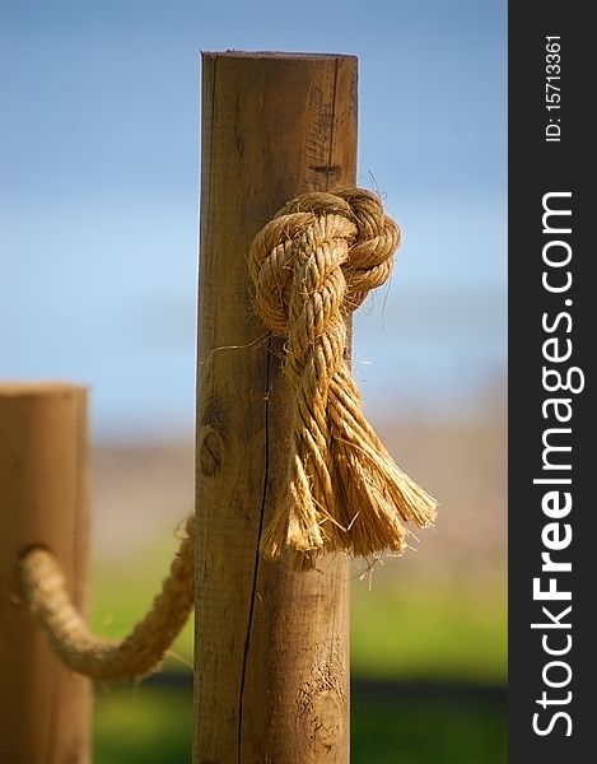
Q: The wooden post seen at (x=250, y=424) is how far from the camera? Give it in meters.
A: 1.24 m
